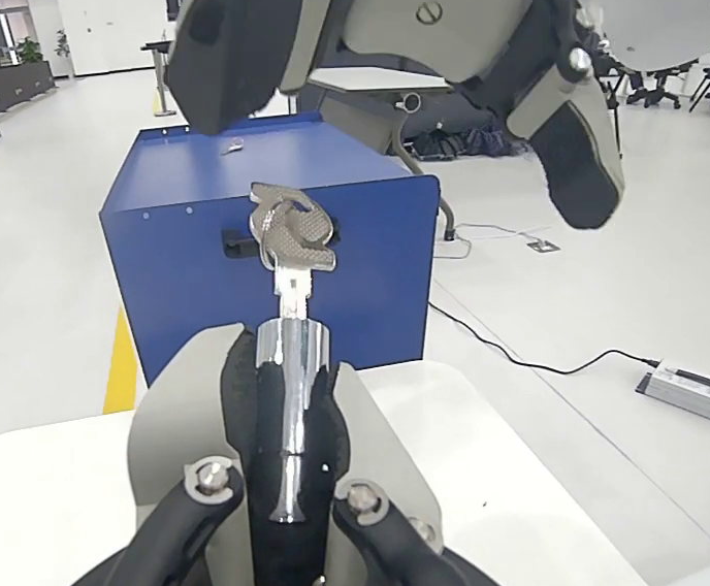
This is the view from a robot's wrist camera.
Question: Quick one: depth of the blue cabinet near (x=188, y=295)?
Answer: 604 mm

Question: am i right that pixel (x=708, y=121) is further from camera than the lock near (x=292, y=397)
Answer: Yes

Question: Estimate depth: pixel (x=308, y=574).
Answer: 99 mm

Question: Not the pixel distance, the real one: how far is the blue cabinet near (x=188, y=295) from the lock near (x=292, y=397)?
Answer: 529 mm

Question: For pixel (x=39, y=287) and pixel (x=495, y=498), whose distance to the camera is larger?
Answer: Pixel (x=39, y=287)

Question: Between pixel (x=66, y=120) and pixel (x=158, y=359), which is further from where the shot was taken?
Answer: Pixel (x=66, y=120)

